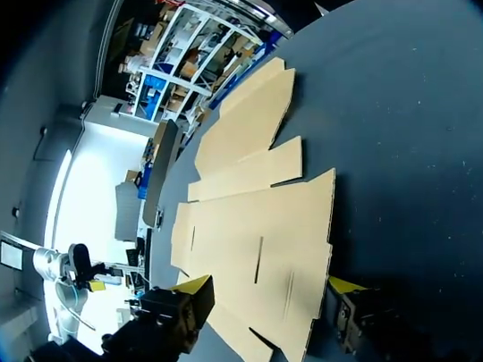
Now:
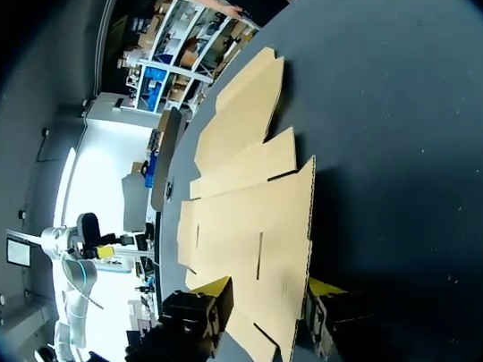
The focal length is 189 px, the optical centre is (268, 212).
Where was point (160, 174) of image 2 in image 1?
[154, 186]
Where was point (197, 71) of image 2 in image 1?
[196, 82]
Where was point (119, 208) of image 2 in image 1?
[111, 216]
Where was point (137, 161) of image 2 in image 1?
[131, 169]
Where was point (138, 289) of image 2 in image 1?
[127, 302]
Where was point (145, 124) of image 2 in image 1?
[142, 132]
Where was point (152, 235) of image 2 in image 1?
[143, 251]
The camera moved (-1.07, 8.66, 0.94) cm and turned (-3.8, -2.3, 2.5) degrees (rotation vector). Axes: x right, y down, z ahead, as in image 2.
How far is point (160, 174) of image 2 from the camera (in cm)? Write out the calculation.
In image 1: (154, 186)
Lens distortion: too large to triangulate
Depth ≈ 170.2 cm
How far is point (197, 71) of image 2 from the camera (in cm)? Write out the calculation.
In image 1: (196, 82)
Lens distortion: too large to triangulate
Depth ≈ 212.7 cm
